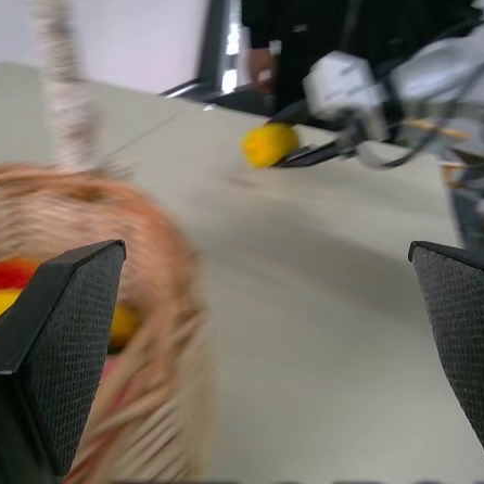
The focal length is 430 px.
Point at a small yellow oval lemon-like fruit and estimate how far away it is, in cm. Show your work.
Location: (268, 142)
Edges: (244, 157), (295, 131)
Apparent size = sqrt((295 - 244)**2 + (157 - 131)**2) = 57 px
Real size ~ 5.9 cm
Depth = focal length * real size / apparent size = 430 * 5.9 / 57 = 44.5 cm
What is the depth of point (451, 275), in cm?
8.5
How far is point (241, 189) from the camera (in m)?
0.457
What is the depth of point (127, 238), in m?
0.213
